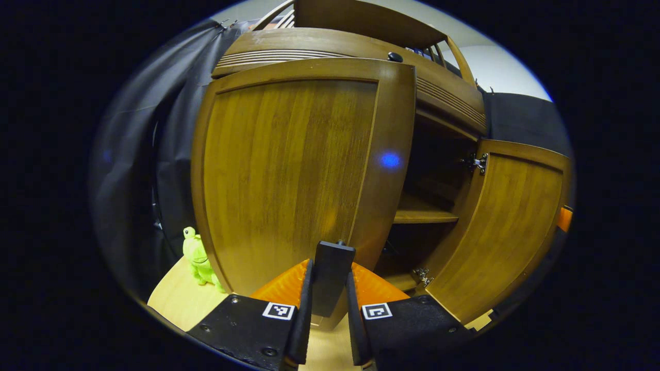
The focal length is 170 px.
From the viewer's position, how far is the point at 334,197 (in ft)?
0.444

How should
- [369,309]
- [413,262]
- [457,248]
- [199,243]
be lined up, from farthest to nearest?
1. [413,262]
2. [199,243]
3. [457,248]
4. [369,309]

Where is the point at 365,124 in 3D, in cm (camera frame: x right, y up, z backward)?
(2.6, 5.3, -11.2)

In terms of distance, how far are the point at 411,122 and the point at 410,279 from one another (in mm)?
537

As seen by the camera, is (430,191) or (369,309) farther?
(430,191)

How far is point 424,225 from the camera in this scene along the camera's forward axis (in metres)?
0.433

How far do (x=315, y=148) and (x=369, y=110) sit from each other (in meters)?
0.053

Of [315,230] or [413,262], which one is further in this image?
[413,262]

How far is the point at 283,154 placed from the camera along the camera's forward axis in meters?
0.127

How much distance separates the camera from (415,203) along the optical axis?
15.49 inches

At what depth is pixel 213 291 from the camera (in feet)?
1.056

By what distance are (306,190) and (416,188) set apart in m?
0.453

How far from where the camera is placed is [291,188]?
0.136 m

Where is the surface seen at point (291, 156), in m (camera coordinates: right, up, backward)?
(-0.031, 0.028, -0.127)

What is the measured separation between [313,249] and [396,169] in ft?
0.381

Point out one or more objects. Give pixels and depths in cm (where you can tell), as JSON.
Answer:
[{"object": "green plush toy", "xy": [198, 257], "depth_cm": 30.2}, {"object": "dark flat handle", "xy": [333, 273], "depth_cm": 10.7}, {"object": "inner shelf", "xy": [423, 214], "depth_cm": 30.5}, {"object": "light wood floor", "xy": [176, 304]}]

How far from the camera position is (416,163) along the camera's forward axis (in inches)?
19.34

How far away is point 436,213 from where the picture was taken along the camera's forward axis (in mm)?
323
